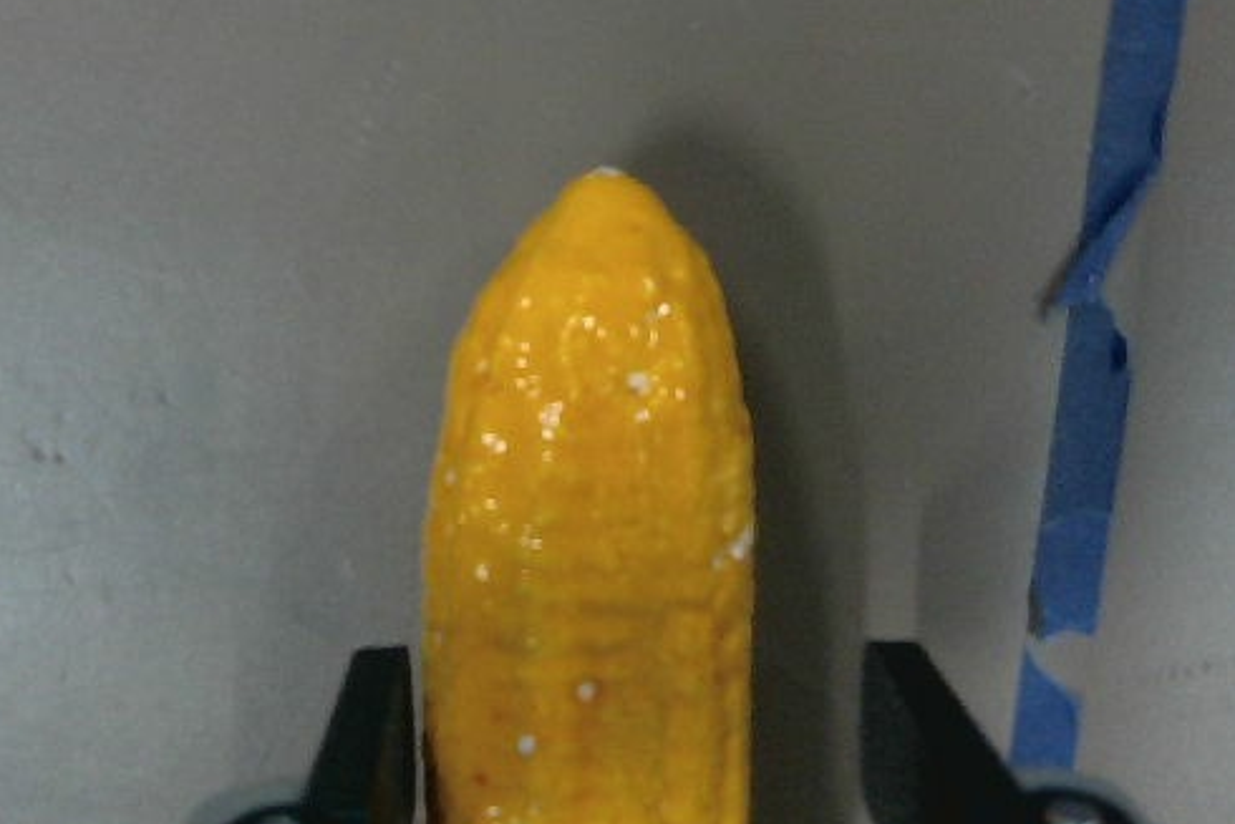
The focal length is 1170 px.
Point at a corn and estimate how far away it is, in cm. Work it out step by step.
Pixel: (588, 532)
Edges: (427, 529), (752, 529)
Size in pixels = 752 - 427 = 325 px
Physical size ≈ 3.7 cm
Depth = focal length × physical size / size in pixels = 1170 × 3.7 / 325 = 13.3 cm
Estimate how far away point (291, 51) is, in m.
0.152
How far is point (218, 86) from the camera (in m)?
0.153
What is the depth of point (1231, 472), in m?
0.163
